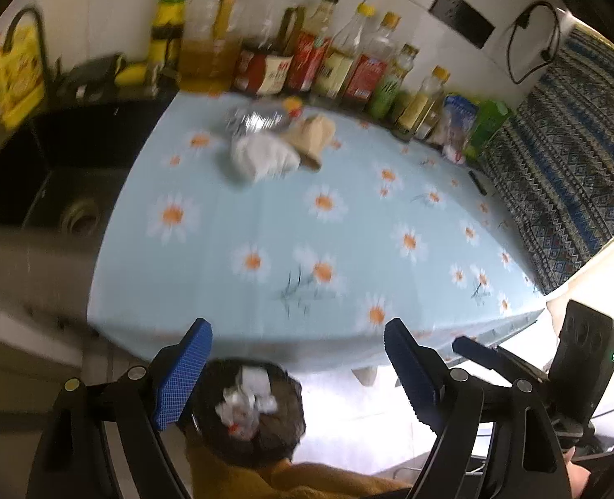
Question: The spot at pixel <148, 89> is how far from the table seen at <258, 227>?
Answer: 388 mm

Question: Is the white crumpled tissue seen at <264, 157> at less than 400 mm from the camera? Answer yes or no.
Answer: yes

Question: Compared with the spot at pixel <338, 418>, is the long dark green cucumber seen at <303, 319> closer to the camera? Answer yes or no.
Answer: I can't see the long dark green cucumber here.

